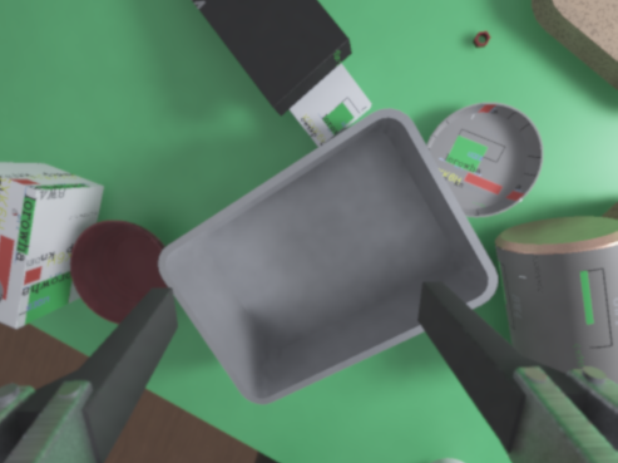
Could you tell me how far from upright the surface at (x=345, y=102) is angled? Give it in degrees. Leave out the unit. 90
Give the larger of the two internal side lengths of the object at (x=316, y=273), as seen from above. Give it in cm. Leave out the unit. 18
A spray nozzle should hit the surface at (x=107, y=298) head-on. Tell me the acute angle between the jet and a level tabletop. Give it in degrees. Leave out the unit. 31
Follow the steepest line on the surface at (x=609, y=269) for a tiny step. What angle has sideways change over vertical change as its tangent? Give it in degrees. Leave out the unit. 81
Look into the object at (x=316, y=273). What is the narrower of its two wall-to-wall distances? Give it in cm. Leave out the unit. 13
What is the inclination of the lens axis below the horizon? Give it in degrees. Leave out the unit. 78
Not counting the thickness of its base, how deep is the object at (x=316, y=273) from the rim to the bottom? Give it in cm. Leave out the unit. 7
